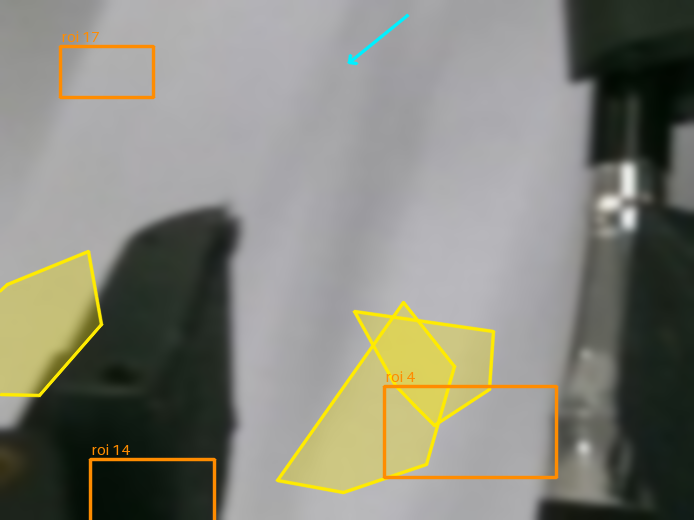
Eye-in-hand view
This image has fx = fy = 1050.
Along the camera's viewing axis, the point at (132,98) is 9.3 in out.
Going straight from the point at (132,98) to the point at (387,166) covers 2.4 in.
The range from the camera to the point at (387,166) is 8.9 in.
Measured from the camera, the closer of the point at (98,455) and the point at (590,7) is the point at (98,455).
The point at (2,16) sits 9.5 in from the camera.
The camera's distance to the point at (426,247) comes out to 8.7 in.
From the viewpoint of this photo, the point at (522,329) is 8.5 in away.
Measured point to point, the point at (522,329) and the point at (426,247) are 1.0 in apart.
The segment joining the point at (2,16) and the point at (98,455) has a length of 7.6 in.
